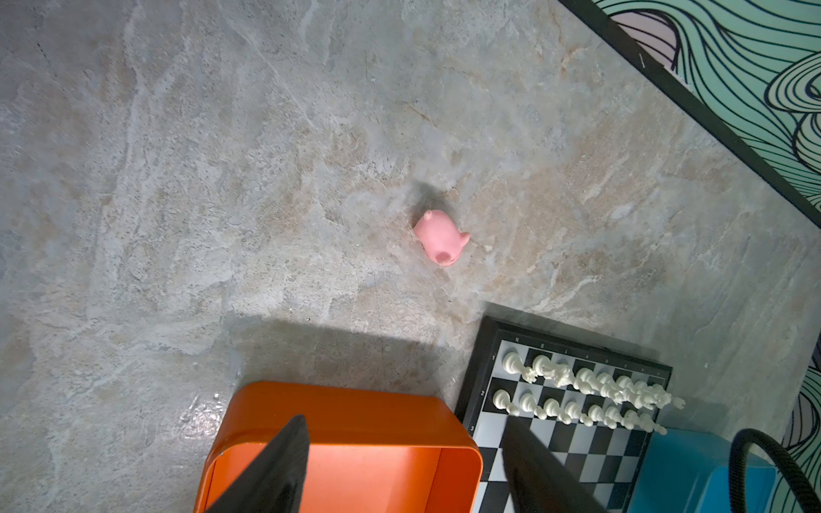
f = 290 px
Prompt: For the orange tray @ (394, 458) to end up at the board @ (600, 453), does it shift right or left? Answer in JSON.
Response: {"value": "right"}

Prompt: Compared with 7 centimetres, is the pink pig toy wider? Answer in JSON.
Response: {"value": false}

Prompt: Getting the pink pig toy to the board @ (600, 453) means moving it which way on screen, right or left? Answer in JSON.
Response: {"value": "right"}

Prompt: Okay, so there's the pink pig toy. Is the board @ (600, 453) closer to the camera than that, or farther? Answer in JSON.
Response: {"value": "farther"}

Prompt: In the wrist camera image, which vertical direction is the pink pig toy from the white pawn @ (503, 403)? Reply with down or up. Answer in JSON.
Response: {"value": "up"}

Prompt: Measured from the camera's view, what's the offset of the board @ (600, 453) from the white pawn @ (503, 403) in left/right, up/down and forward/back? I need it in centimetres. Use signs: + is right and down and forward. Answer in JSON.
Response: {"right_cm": 13.5, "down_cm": 8.5, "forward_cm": 6.9}

